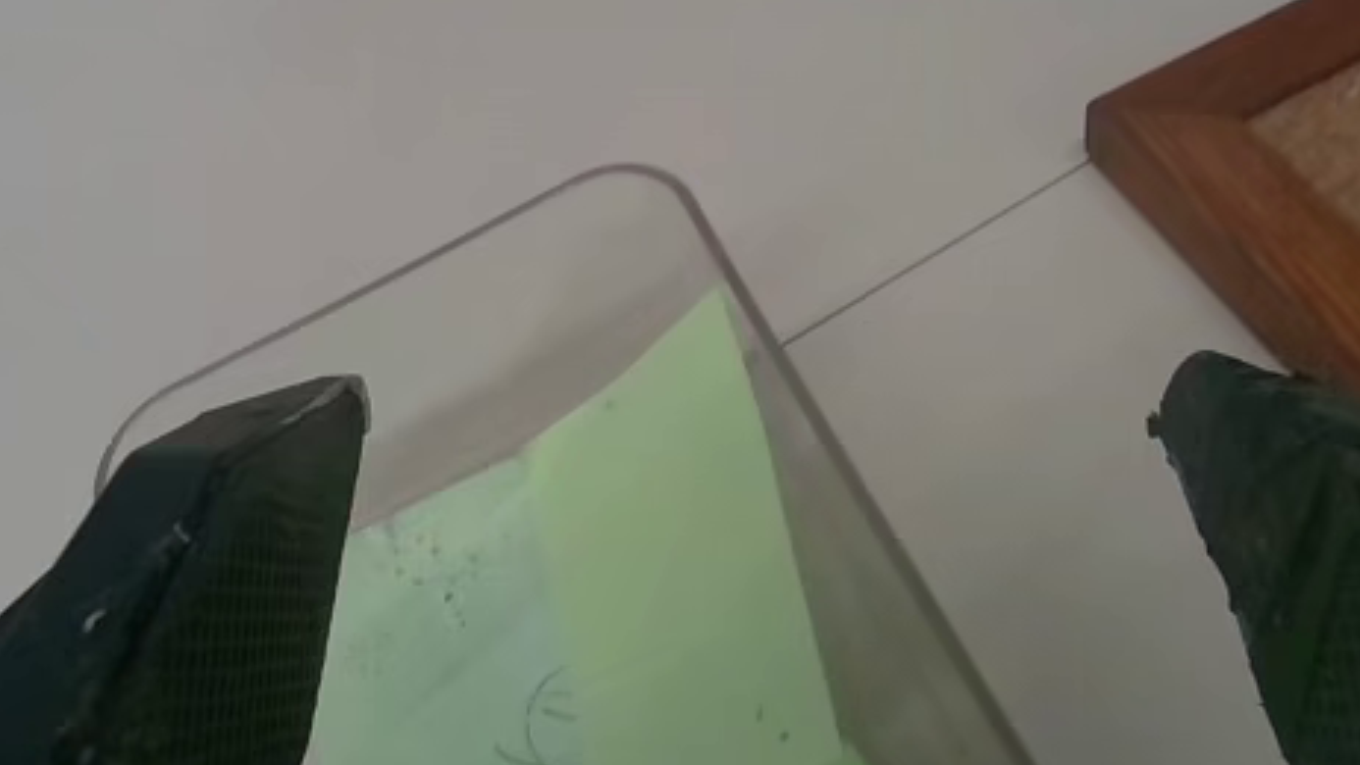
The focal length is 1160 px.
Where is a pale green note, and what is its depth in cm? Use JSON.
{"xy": [707, 713], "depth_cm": 18.9}
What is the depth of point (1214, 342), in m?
0.21
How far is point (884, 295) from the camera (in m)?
0.24
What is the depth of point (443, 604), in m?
0.22
